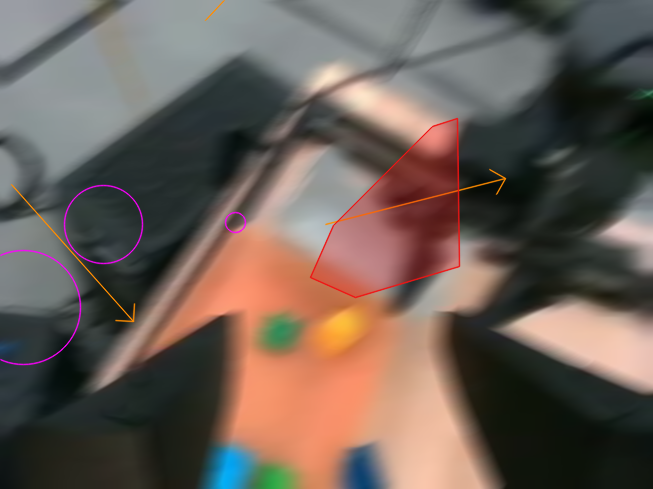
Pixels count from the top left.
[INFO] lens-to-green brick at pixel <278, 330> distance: 43.8 cm
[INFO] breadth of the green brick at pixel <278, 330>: 3.4 cm
